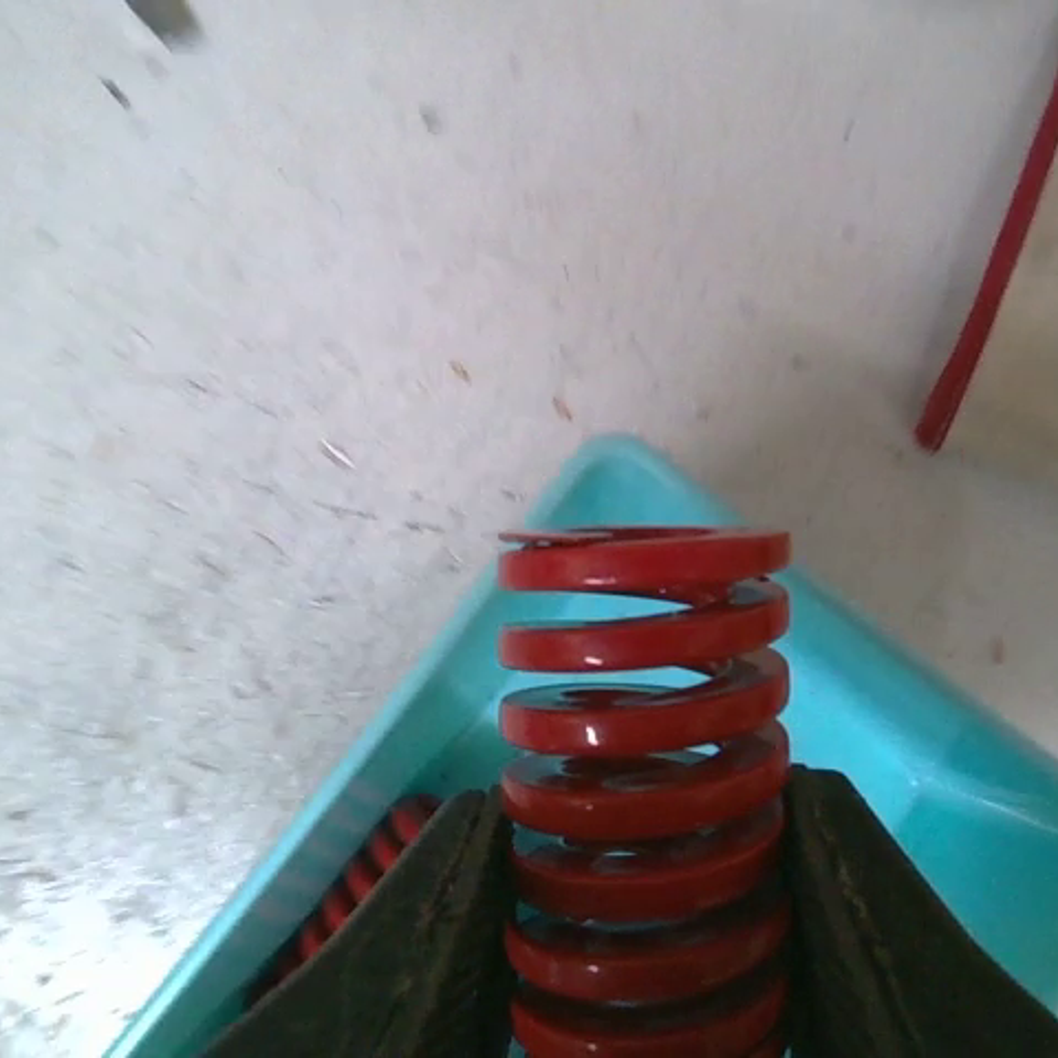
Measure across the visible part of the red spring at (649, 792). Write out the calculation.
Real span: about 2.7 cm
Endpoints: (503, 792), (779, 792)
Span in pixels = 779 - 503 = 276 px
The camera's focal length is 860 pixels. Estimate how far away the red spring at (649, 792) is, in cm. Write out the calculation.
Depth = focal length * real span / span in pixels = 860 * 2.7 / 276 = 8.4 cm
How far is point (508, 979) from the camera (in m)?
0.09
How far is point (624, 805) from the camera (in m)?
0.08
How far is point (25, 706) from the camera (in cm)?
18.9
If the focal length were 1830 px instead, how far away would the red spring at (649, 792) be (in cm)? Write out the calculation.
Depth = focal length * real span / span in pixels = 1830 * 2.7 / 276 = 17.9 cm
